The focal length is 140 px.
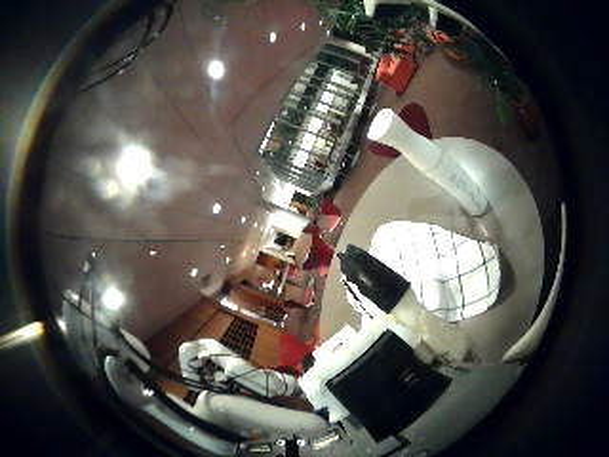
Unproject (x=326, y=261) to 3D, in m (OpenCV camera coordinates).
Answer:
(0.304, 0.479, 1.836)

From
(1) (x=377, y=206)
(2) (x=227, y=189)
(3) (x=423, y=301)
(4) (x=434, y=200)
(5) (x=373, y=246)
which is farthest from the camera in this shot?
(2) (x=227, y=189)

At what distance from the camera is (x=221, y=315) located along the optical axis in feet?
11.657

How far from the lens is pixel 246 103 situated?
248.2 cm

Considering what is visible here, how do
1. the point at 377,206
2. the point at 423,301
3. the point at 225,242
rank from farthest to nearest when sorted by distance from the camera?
the point at 225,242
the point at 377,206
the point at 423,301

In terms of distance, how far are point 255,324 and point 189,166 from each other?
4.570m

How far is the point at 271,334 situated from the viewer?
3.698 m

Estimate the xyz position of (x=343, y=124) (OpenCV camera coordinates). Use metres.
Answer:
(1.397, -3.452, 4.273)

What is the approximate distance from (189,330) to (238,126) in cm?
491.6

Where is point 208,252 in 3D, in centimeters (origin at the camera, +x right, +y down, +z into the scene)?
(-257.7, 74.8, 349.1)

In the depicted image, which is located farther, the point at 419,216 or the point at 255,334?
the point at 255,334

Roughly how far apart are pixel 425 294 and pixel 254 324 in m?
5.016

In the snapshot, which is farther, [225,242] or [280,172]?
[280,172]

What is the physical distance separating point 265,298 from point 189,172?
15.562 ft

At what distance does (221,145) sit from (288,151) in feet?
9.230

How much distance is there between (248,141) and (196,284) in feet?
13.549

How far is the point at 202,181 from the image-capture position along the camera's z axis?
245.7 cm

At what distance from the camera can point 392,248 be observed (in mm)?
365

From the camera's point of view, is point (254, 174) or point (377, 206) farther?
point (254, 174)

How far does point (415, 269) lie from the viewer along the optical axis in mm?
260

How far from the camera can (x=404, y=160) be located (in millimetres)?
472

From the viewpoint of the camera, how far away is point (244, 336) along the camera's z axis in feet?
10.387

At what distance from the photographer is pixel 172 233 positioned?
2090 mm
